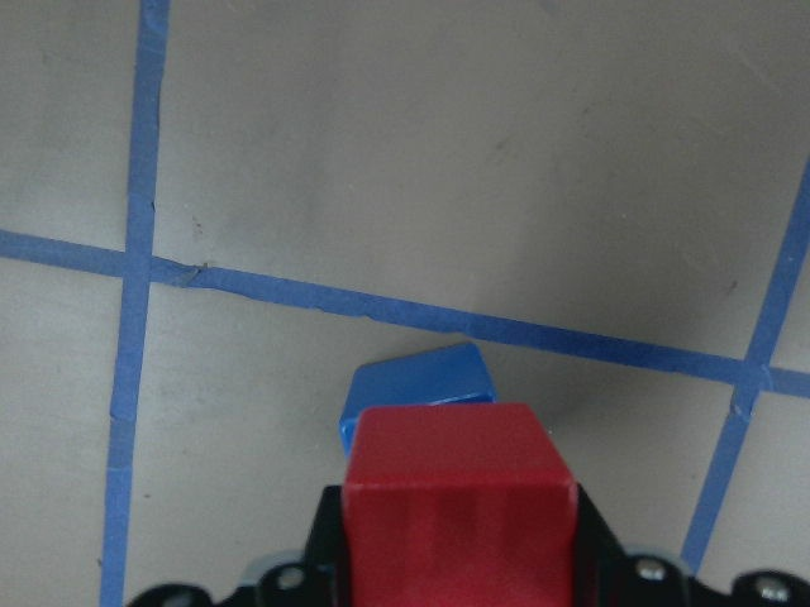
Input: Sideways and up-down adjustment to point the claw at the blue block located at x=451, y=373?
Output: right by 0.003 metres, up by 0.030 metres
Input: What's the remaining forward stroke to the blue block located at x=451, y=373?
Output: approx. 0.039 metres
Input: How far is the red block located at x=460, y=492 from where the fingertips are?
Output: approx. 0.031 metres
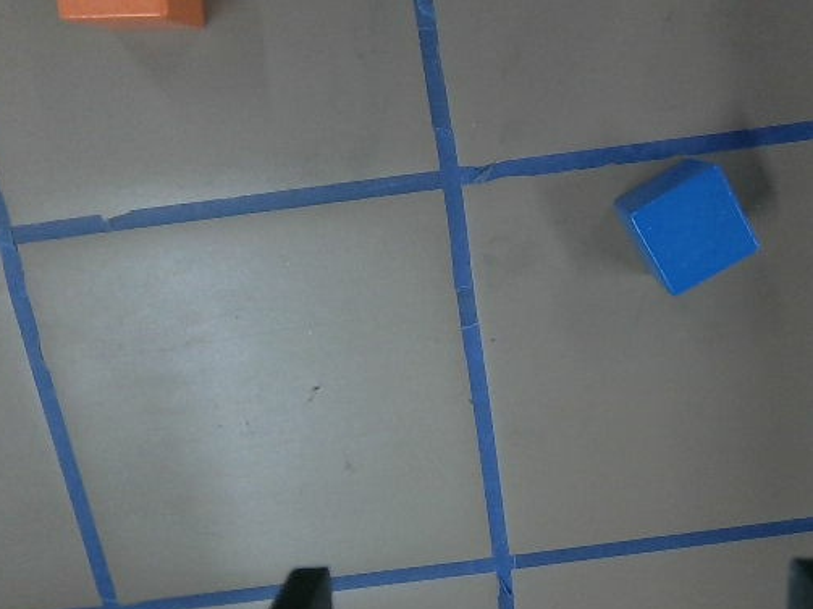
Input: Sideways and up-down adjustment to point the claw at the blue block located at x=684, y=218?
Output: right by 0.077 metres, up by 0.078 metres
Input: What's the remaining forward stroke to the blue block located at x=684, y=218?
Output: approx. 0.214 metres
